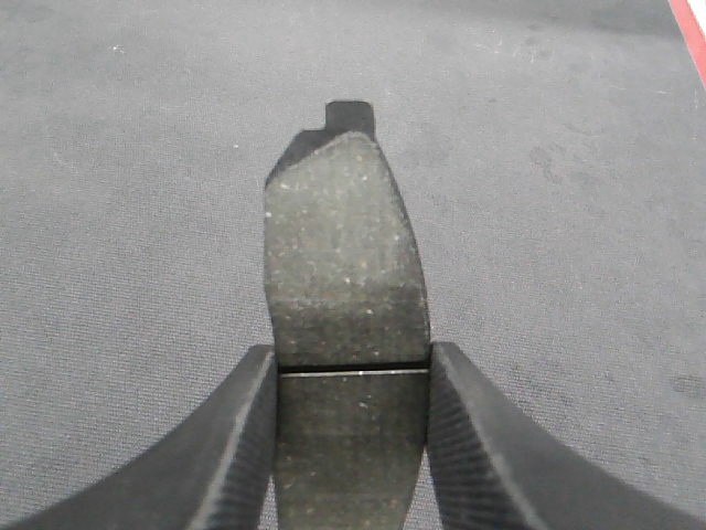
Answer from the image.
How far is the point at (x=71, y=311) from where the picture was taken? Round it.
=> 37 cm from the camera.
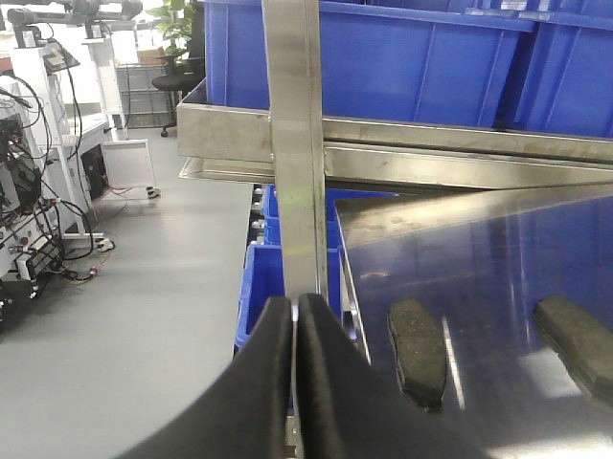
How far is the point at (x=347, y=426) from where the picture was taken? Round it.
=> 7 cm from the camera.
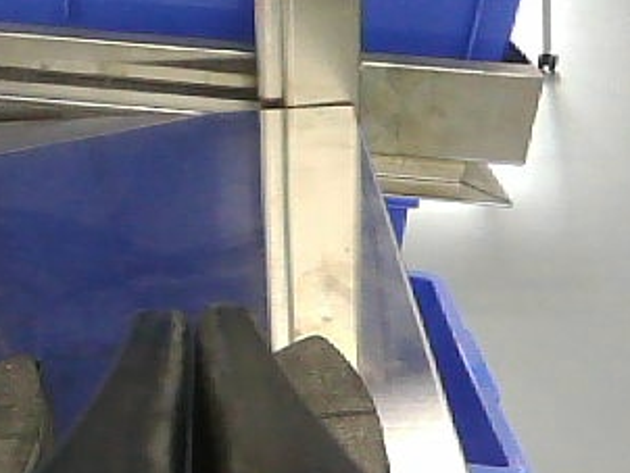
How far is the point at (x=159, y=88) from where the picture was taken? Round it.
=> 70 cm from the camera.
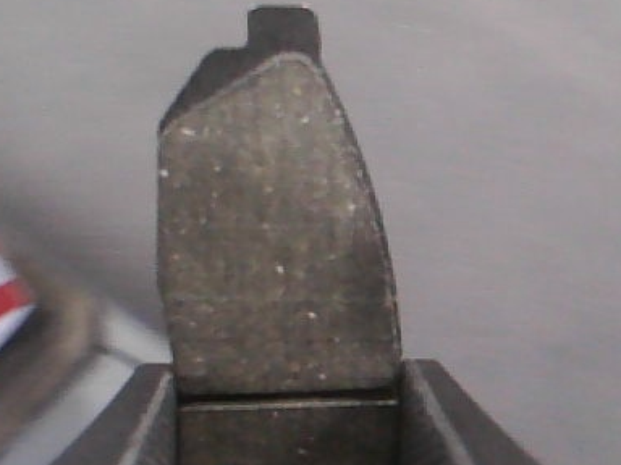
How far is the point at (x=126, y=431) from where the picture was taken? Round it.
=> 9 cm from the camera.
